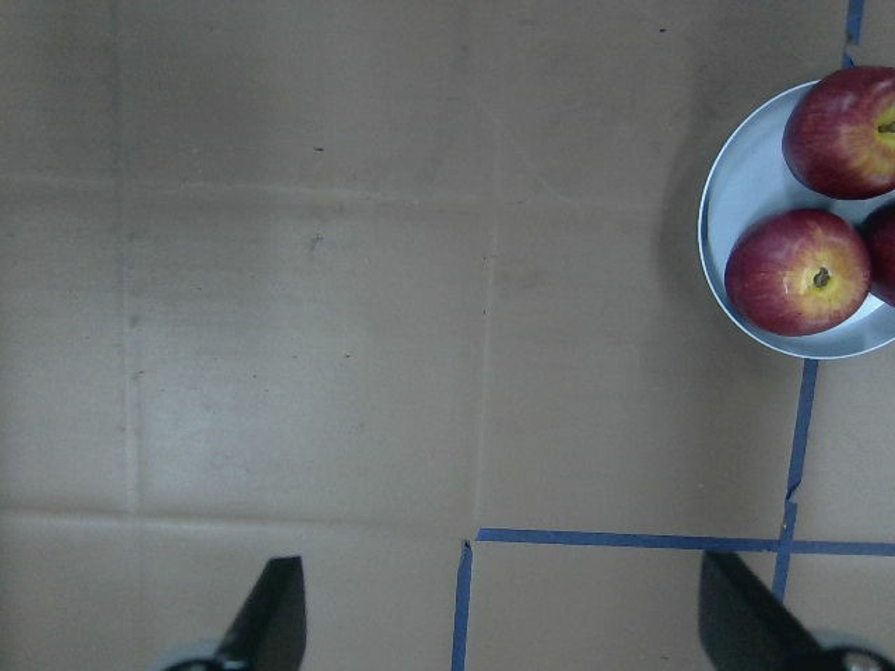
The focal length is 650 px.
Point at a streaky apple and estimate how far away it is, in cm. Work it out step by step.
Position in the image: (797, 273)
Edge pixels: (797, 210), (797, 334)
Span in the image = 334 - 210 = 124 px
Actual span: about 7.6 cm
Depth = focal length * actual span / span in the image = 650 * 7.6 / 124 = 39.8 cm
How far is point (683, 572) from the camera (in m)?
0.484
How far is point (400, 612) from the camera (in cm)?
48.5
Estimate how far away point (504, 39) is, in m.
0.425
